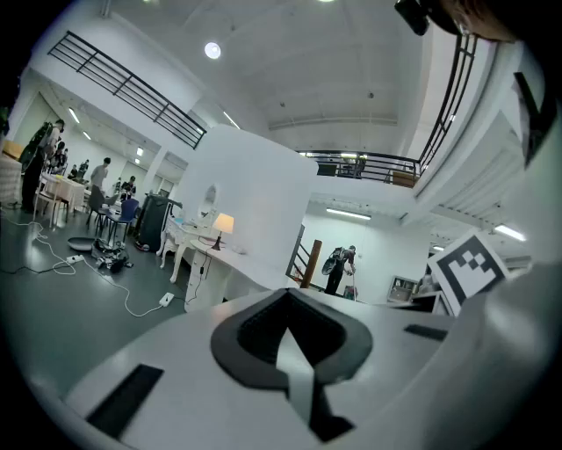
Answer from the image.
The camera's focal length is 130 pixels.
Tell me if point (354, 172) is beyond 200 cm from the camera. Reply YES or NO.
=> YES
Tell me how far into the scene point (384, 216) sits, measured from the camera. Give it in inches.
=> 125.7 in
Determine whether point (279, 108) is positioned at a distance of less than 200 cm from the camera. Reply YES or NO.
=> NO
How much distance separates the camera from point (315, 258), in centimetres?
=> 258.1 cm
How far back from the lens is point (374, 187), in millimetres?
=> 2383 mm
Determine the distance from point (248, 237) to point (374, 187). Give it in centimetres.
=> 261.8 cm
